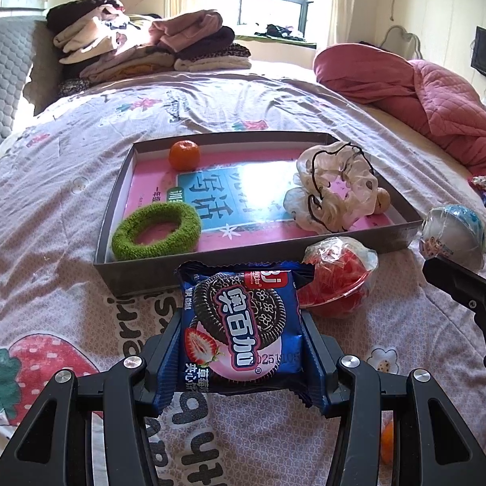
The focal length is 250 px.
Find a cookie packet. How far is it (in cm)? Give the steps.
Pixel: (240, 315)
Edges: (180, 327), (301, 327)
Size in pixels = 301 - 180 = 121 px
True size ≈ 5.0 cm
Depth = focal length × true size / size in pixels = 250 × 5.0 / 121 = 10.3 cm
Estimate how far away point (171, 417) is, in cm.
11.8
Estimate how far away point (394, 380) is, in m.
0.068
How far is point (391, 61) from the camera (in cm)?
58.0
